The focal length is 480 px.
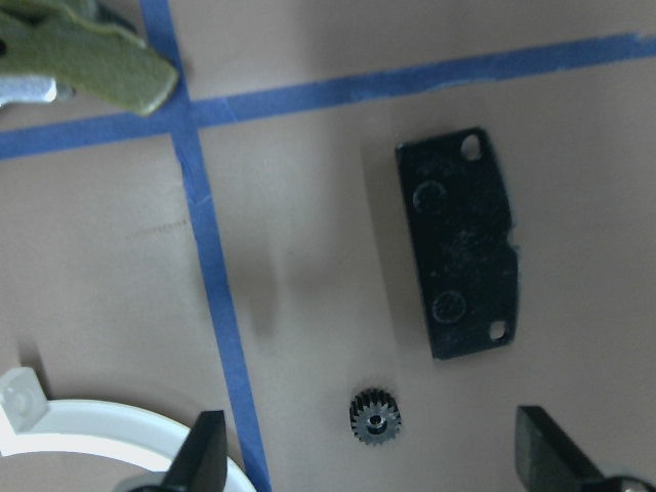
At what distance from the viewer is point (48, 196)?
18.3 centimetres

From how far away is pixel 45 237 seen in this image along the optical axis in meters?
0.19

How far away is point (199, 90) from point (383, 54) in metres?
0.07

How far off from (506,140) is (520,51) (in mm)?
33

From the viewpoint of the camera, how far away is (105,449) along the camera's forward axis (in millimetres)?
182

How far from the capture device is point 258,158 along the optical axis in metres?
0.18

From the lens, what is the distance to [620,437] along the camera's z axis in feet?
0.73

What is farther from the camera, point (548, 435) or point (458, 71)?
point (458, 71)

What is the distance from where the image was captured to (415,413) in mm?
214

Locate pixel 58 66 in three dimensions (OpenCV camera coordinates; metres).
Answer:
(-0.088, -0.059, 0.154)

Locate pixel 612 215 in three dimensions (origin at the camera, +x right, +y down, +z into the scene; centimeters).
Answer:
(11.7, -1.3, 19.7)

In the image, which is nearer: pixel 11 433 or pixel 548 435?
pixel 548 435

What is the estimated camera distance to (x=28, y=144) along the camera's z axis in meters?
0.18

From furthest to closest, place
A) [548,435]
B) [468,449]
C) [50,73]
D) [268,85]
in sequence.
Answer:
[468,449] > [268,85] > [50,73] > [548,435]

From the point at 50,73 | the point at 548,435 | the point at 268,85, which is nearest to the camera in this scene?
the point at 548,435

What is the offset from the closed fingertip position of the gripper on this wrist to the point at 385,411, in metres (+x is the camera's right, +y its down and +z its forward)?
(0.011, 0.012, 0.042)

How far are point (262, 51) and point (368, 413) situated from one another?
0.496ft

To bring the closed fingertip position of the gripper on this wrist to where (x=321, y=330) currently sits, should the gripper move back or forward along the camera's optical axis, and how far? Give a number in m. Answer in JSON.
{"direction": "forward", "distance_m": 0.042}

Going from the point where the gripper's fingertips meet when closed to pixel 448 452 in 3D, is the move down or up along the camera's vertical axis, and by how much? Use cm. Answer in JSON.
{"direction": "down", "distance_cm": 3.7}

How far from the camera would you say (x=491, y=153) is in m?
0.18

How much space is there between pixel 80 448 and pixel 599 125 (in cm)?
23.8

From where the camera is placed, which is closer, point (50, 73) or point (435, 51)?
point (50, 73)

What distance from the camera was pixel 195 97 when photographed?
0.18 m

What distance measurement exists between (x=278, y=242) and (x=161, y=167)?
0.05 meters

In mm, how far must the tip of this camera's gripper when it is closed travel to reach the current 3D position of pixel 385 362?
49

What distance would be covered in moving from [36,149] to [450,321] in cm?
17.4

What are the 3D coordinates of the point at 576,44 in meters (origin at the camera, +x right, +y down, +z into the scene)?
(0.094, -0.078, 0.181)
